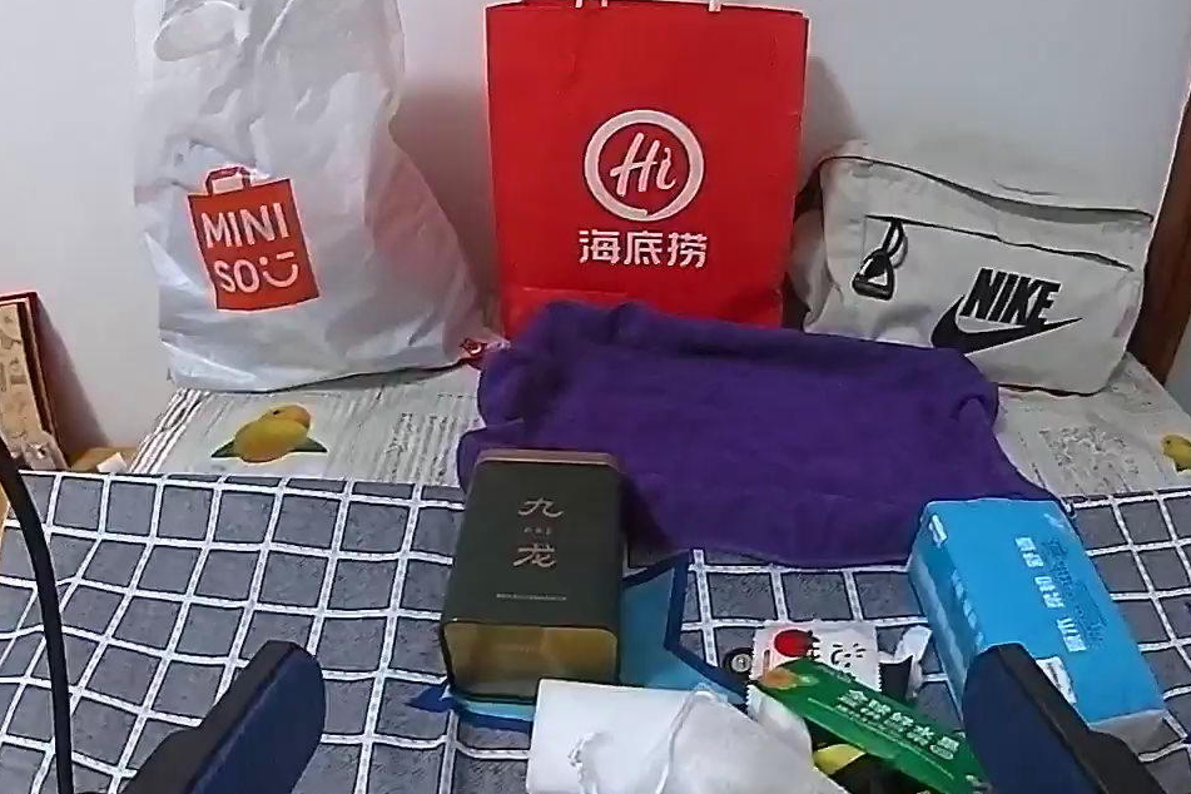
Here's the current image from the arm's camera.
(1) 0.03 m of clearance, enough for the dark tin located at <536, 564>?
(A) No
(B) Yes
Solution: A
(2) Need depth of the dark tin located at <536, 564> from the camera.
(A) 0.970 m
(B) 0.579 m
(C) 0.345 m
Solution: C
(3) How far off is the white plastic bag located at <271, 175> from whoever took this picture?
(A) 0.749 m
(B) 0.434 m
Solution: B
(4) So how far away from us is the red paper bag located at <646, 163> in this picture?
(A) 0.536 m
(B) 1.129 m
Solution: A
